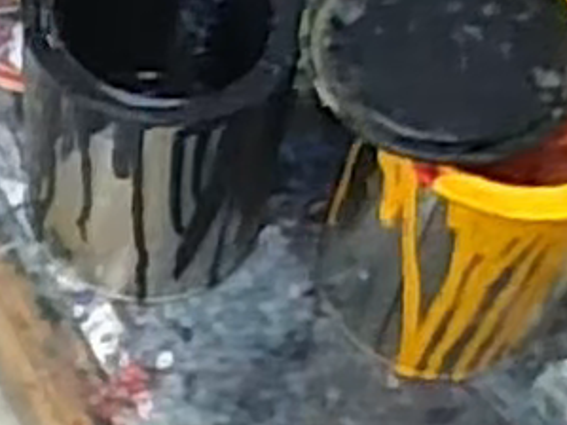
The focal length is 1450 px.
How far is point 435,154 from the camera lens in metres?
0.531

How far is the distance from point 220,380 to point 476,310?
0.118 meters

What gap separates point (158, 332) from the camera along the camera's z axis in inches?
25.10

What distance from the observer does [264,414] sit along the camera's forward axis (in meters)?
0.626

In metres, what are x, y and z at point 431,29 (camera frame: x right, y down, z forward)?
(0.055, -0.069, 0.557)

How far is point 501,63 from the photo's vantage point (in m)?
0.549

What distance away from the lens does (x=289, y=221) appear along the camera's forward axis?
680 mm

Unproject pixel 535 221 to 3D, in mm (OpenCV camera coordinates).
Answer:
(90, 3, 537)

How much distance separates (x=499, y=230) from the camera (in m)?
0.544

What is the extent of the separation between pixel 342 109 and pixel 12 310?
0.622 feet

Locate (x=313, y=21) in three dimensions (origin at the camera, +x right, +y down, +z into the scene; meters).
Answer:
(0.011, -0.073, 0.562)

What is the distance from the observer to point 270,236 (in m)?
0.679

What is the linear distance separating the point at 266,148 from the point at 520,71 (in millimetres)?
109

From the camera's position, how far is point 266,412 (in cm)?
62.7

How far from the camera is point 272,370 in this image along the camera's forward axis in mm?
636

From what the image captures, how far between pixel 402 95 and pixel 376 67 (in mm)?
16
